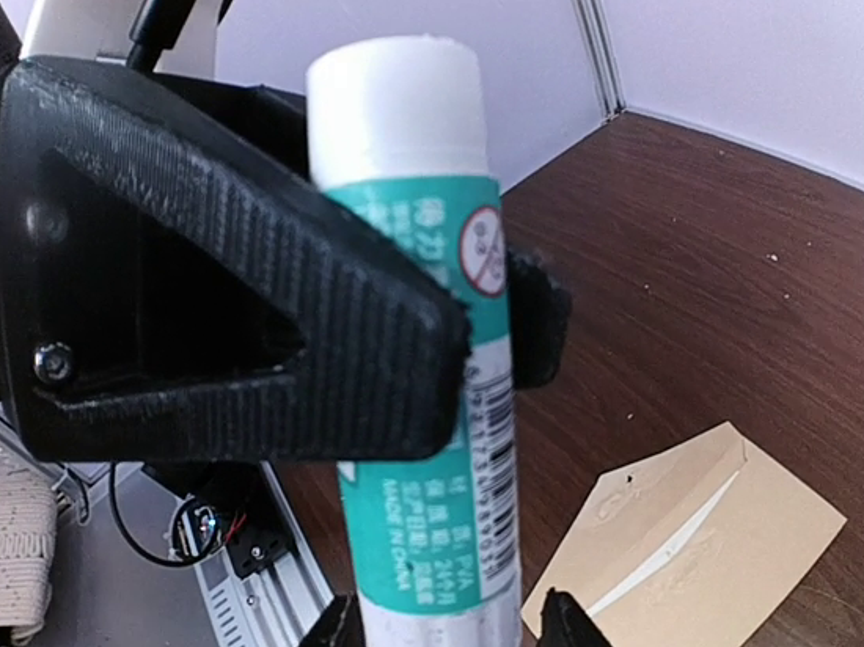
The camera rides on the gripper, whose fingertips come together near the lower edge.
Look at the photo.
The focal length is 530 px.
<question>How far must the arm move sideways so the gripper is aligned with the glue stick at (395, 104)? I need it in millimeters.</question>
<answer>left by 7 mm</answer>
<question>Where does the glue stick at (395, 104) lie vertically with respect to the gripper's line of approach, according to the wrist camera?
(a) down by 88 mm (b) up by 88 mm</question>
<answer>b</answer>
